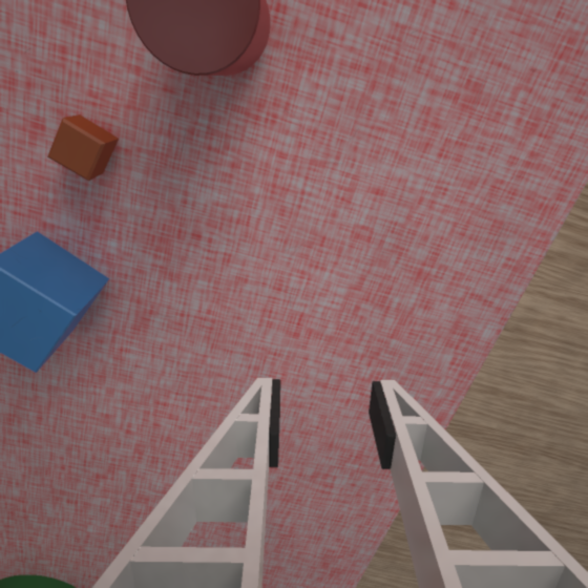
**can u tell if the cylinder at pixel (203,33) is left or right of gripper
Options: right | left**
left

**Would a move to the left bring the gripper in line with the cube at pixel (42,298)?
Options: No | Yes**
Yes

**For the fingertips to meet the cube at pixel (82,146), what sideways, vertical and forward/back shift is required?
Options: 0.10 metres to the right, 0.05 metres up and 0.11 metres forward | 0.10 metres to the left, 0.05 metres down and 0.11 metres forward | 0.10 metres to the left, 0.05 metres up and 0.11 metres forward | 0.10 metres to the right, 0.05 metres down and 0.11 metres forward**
0.10 metres to the left, 0.05 metres up and 0.11 metres forward

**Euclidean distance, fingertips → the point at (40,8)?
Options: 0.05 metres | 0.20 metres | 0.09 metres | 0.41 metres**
0.20 metres

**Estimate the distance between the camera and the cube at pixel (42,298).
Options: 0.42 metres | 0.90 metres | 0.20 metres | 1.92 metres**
0.20 metres

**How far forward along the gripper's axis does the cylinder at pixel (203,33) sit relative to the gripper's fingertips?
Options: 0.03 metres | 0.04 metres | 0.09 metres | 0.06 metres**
0.06 metres

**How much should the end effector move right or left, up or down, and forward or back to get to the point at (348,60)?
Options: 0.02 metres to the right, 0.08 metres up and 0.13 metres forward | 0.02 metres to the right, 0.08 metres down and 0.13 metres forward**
0.02 metres to the right, 0.08 metres up and 0.13 metres forward

